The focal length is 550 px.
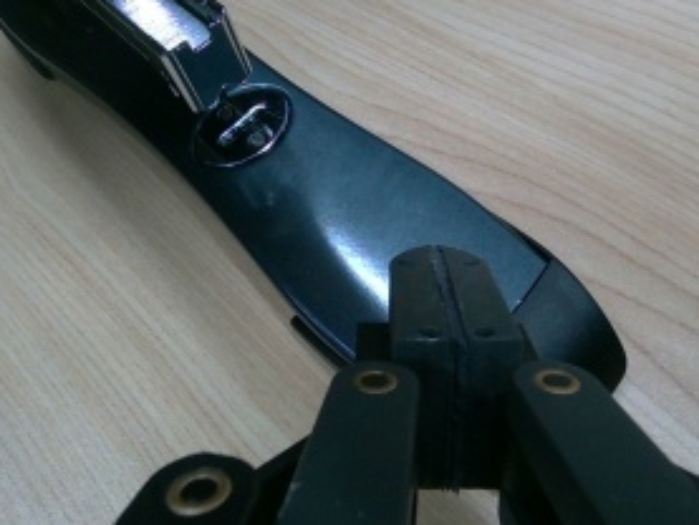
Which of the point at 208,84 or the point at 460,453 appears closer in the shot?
the point at 460,453

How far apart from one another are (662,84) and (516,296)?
9.2 cm

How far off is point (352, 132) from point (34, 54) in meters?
0.112

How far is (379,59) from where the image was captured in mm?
172

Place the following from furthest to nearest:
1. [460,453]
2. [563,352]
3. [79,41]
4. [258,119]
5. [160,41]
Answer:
[79,41]
[258,119]
[160,41]
[563,352]
[460,453]

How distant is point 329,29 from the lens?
0.598 feet

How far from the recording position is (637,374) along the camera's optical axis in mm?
117

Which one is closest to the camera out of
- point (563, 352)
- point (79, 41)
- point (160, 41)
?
point (563, 352)

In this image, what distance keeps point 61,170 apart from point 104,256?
38 millimetres

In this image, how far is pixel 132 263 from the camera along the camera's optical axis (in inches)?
6.05

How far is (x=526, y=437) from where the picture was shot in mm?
62

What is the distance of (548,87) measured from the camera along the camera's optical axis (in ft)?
0.512

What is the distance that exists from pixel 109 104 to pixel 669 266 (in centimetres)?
15.7

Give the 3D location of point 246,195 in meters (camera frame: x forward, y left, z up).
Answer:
(0.141, 0.026, 0.017)

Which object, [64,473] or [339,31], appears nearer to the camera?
[64,473]

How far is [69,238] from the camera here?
0.161 m

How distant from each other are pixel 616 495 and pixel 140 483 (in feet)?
0.359

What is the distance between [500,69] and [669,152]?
0.054 m

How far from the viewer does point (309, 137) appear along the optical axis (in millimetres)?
144

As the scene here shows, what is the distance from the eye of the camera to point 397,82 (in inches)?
6.58

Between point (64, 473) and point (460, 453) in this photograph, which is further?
point (64, 473)

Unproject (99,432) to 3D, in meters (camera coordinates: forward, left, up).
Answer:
(0.134, 0.059, -0.040)

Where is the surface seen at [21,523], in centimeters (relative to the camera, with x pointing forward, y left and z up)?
(12.7, 7.3, -5.8)
